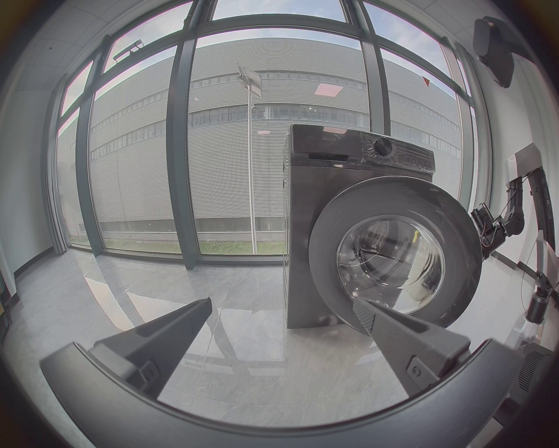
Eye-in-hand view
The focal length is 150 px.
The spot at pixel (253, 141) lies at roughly 96 cm from the camera.
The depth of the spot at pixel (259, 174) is 104 cm.
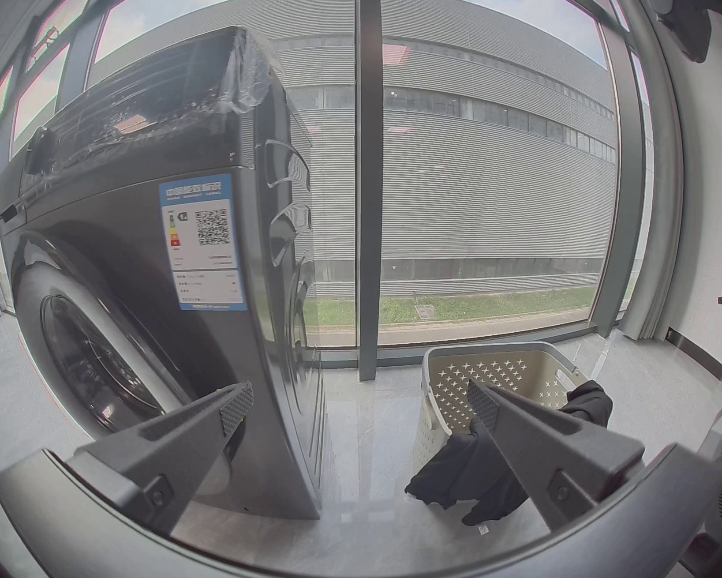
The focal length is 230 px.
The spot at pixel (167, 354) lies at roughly 17 cm from the camera.
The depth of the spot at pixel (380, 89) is 50 cm.
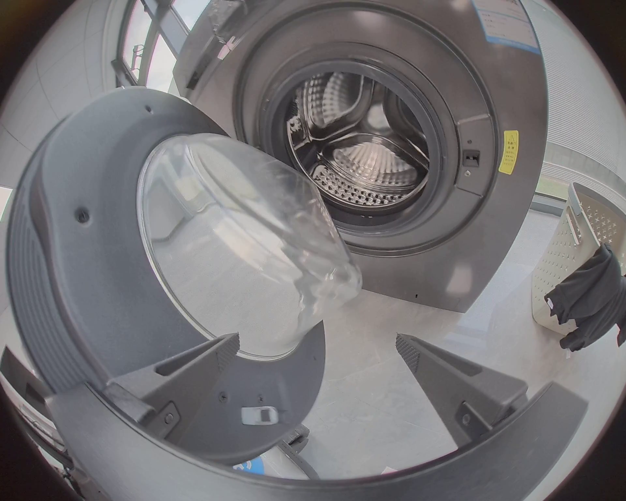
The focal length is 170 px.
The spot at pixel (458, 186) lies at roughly 18 cm from the camera.
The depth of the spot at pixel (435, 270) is 32 cm.
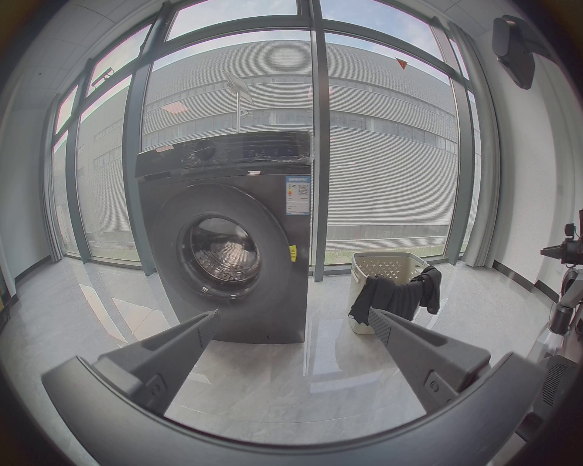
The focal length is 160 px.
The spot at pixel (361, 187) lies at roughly 106 cm from the camera.
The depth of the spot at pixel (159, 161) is 37 cm.
